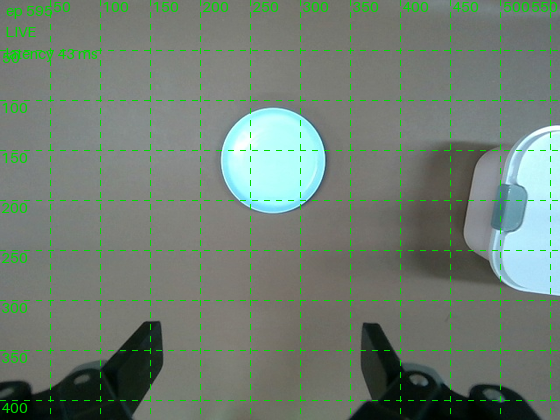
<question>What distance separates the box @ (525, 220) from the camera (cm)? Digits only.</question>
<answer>47.2</answer>
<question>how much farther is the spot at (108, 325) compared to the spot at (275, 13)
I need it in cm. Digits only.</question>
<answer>8.9</answer>
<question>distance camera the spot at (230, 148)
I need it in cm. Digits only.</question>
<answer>60.8</answer>
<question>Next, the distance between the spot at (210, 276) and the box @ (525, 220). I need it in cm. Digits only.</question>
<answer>52.7</answer>
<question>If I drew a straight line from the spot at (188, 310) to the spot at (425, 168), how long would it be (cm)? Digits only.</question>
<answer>52.7</answer>
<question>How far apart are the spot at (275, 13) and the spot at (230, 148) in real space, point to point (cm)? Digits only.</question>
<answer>24.6</answer>
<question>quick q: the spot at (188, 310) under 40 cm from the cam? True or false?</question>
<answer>false</answer>
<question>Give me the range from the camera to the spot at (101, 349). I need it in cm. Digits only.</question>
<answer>68.4</answer>
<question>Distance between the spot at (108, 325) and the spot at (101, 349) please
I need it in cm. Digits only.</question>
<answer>5.6</answer>
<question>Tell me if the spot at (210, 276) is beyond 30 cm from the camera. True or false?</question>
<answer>true</answer>
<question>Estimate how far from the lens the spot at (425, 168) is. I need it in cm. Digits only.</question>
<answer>61.9</answer>
